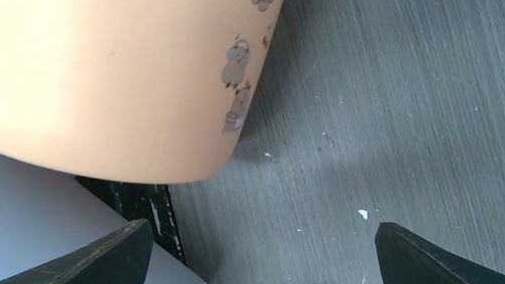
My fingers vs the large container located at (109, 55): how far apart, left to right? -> It's 3.2 inches to the left.
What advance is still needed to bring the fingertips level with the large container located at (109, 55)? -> About 3.9 inches along the axis.
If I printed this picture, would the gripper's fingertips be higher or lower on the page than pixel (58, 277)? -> The gripper's fingertips are higher in the picture.
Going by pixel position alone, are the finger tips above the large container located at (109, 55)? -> No.
